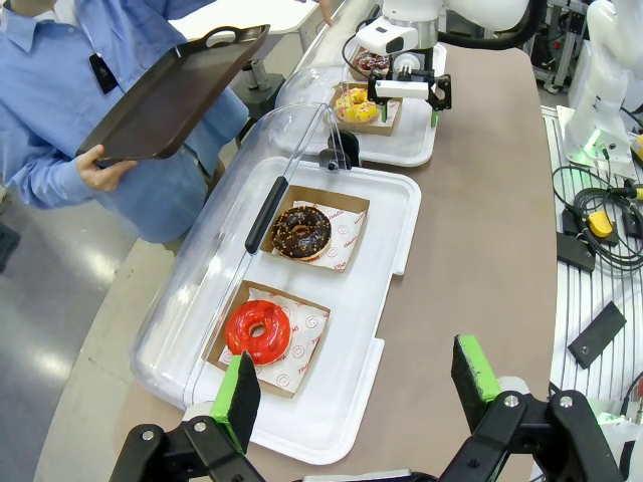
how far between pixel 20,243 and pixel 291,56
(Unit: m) 2.421
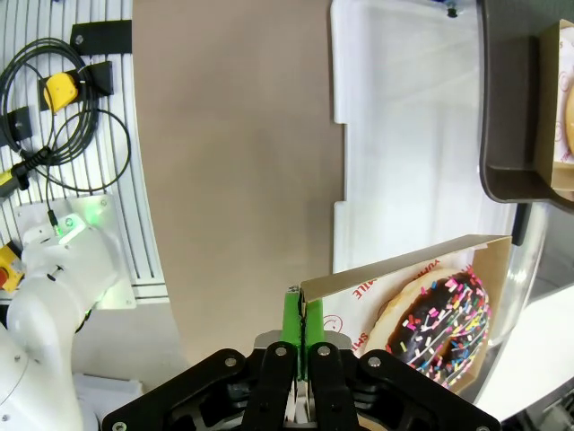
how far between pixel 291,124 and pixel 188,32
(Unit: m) 0.171
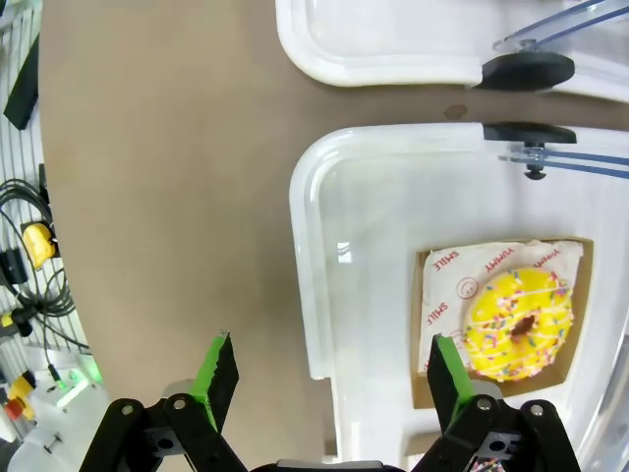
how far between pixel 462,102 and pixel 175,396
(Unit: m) 0.239
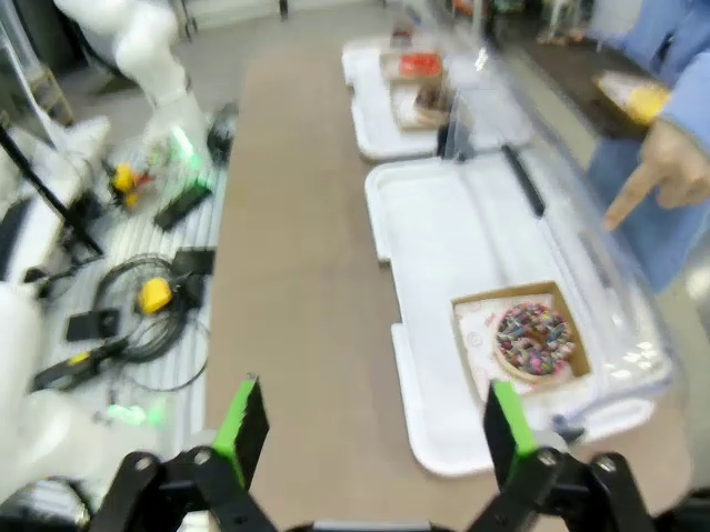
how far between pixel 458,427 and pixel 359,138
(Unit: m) 0.493
